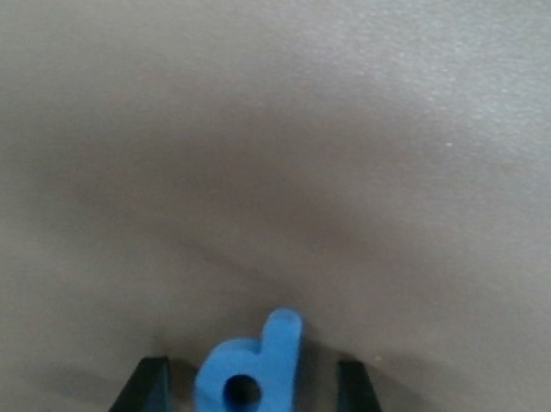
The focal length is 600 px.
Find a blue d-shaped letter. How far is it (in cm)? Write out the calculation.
Pixel: (243, 383)
Endpoints: (200, 368), (295, 378)
Span in the image = √((295 − 200)² + (378 − 368)²) = 96 px
Physical span ≈ 2.4 cm
Distance = focal length × physical span ÷ span in the image = 600 × 2.4 ÷ 96 = 15.0 cm
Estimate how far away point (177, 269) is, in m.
0.152
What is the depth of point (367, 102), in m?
0.144
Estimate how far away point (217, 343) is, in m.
0.154
